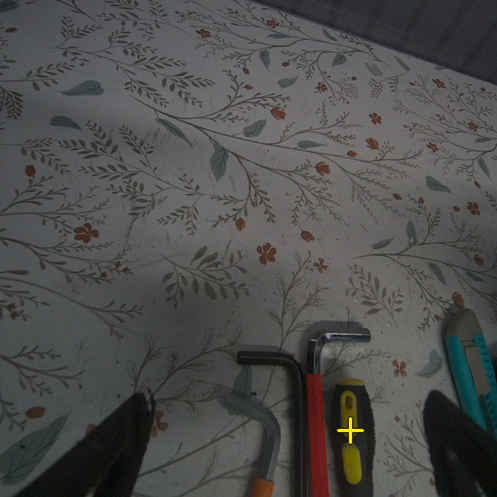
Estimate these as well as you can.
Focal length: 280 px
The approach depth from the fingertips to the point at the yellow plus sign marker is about 4.2 cm.
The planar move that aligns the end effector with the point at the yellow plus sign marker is 3.9 cm to the right and 7.7 cm down.
